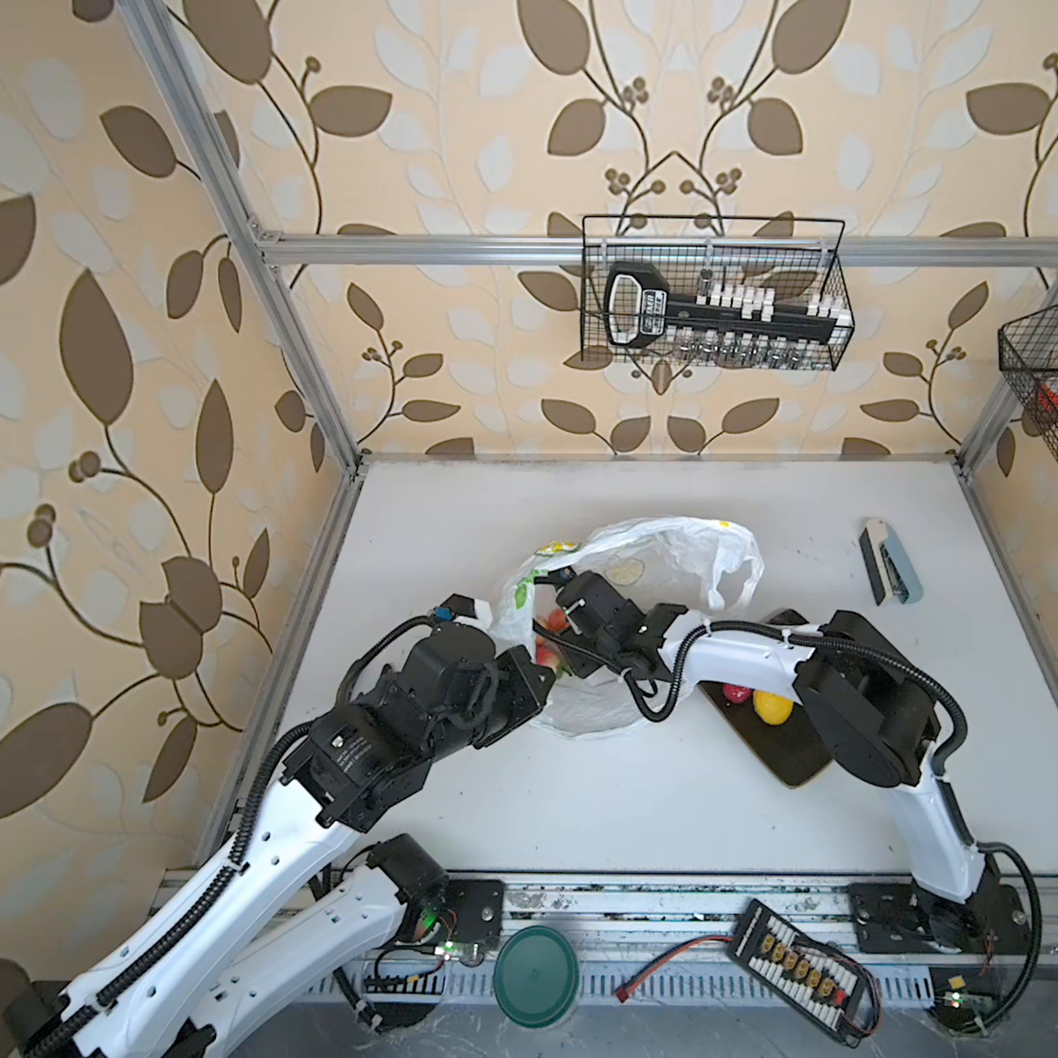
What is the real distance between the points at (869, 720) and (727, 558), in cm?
26.0
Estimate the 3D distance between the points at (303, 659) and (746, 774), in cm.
66.7
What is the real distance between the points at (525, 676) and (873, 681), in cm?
31.9
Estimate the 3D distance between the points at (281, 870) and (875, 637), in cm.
49.1
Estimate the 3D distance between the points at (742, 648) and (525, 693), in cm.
21.1
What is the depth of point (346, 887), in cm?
62.1
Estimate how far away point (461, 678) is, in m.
0.524
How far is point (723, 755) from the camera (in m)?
0.872
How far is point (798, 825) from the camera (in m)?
0.819
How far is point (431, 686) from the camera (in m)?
0.506
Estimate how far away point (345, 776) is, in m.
0.475
